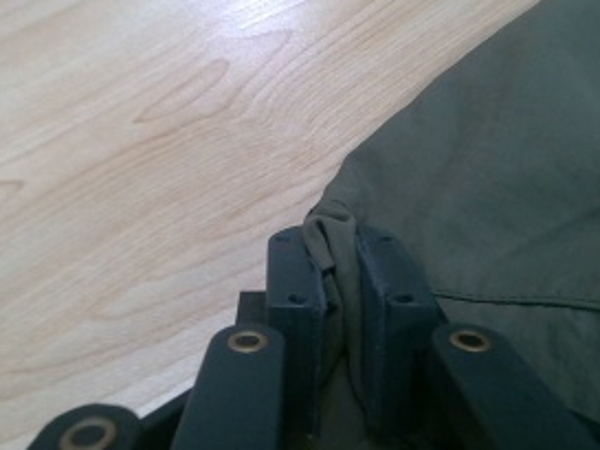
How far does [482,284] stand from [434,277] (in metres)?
0.011

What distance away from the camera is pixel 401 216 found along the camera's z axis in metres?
0.117

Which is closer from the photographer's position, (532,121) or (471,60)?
(532,121)

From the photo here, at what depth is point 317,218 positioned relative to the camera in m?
0.110

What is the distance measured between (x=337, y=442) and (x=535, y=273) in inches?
2.32

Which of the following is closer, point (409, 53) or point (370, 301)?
point (370, 301)

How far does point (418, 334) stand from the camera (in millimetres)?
78

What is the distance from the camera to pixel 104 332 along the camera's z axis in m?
0.114

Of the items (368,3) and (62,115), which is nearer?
(62,115)

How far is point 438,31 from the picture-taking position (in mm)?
167

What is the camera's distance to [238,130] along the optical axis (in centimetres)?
14.5

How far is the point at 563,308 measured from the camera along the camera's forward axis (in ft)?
0.334

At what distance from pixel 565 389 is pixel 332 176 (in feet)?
0.238

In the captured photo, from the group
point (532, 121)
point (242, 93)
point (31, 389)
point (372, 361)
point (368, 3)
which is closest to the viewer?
point (372, 361)

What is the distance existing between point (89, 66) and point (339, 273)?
11.8 centimetres

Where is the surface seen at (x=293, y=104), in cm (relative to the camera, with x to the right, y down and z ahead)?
(-0.2, -3.8, 15.1)

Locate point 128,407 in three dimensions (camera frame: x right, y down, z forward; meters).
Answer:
(-0.039, 0.042, 0.106)

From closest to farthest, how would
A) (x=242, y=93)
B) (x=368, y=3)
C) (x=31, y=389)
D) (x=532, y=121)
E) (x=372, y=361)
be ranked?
(x=372, y=361)
(x=31, y=389)
(x=532, y=121)
(x=242, y=93)
(x=368, y=3)

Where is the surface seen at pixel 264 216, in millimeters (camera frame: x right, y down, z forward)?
(-10, -2, 131)

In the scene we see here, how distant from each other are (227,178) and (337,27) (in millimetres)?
72

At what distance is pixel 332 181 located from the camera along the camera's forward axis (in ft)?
0.417

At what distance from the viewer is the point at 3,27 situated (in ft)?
0.551
